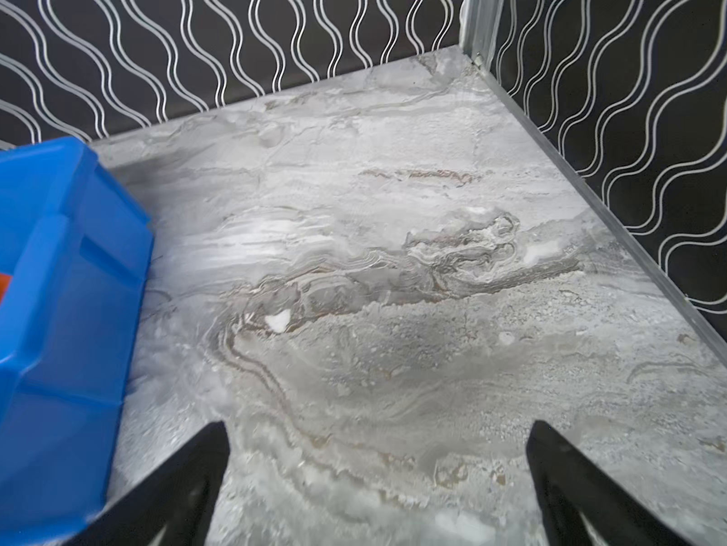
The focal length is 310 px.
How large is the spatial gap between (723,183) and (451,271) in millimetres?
207

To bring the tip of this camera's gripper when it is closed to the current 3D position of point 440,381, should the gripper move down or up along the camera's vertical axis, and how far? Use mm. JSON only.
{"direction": "down", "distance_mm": 24}

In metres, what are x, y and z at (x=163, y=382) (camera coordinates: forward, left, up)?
(0.240, 0.151, -0.077)

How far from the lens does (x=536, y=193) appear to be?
281 millimetres

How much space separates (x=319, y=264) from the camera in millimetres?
274

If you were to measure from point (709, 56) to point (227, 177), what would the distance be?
1.375ft

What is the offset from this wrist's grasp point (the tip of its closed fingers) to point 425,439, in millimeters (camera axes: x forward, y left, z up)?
(105, -37, -54)

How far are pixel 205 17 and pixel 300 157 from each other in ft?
0.67

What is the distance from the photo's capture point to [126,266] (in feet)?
0.85

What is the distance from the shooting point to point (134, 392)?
0.24 metres

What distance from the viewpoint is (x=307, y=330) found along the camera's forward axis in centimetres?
24.6

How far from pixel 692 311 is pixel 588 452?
0.13 meters

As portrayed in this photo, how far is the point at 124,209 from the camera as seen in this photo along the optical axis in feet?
0.88

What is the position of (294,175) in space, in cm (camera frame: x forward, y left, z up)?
(33.0, 7.4, 9.8)

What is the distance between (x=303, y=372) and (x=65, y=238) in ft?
0.54

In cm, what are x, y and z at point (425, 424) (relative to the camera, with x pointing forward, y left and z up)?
(20.4, -4.2, -9.4)

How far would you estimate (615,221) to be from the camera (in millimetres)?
312

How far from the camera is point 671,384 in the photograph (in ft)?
0.64

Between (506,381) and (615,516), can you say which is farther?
(506,381)

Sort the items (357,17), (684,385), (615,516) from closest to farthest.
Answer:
(615,516), (684,385), (357,17)

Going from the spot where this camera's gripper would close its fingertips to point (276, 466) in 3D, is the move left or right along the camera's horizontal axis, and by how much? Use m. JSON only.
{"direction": "left", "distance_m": 0.060}

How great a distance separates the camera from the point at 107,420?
21.7cm

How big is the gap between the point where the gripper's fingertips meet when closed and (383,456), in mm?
122

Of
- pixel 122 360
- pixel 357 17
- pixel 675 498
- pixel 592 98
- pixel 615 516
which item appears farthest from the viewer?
pixel 357 17

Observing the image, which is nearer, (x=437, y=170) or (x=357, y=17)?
(x=437, y=170)

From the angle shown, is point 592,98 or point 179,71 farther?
point 179,71

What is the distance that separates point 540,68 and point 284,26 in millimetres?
326
